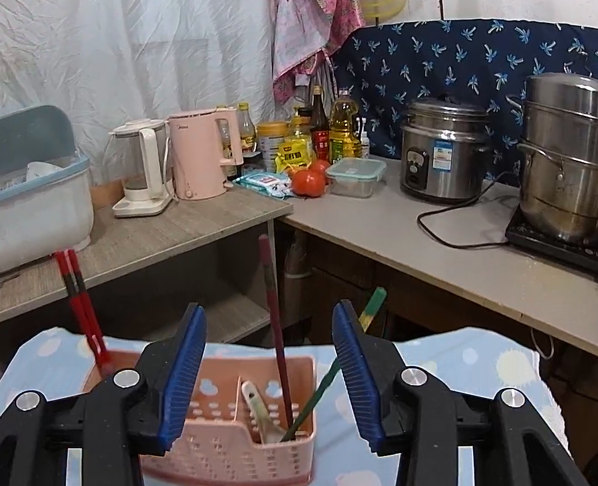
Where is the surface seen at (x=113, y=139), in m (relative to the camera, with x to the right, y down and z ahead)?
(-0.514, -0.288, 0.834)

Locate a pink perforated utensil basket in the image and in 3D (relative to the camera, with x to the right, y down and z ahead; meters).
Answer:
[234,432], at (-0.043, 0.135, 0.215)

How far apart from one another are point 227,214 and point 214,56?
0.571 m

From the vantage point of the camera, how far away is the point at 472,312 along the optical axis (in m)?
0.610

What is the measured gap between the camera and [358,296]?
92.4 cm

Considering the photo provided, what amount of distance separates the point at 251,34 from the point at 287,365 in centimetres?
111.3

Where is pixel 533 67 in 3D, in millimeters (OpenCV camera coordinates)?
(698, -492, 740)

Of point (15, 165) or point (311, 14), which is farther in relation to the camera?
point (311, 14)

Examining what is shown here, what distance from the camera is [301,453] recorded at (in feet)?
0.821

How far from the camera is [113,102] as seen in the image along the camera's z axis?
2.588ft

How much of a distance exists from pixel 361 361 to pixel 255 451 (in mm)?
203

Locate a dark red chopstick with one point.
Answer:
[276,332]

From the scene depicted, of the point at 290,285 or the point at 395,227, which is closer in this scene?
the point at 395,227

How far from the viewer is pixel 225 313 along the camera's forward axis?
1.010 m

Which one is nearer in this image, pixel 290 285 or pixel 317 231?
pixel 317 231

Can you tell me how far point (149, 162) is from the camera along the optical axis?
74.5 cm

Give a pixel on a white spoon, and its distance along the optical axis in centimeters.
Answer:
(259, 410), 27.7 centimeters

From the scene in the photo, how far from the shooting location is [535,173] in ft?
1.903

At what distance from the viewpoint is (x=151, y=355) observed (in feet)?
0.282

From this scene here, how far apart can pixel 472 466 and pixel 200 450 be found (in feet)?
0.880

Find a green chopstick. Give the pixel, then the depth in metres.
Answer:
(323, 382), 0.258 metres
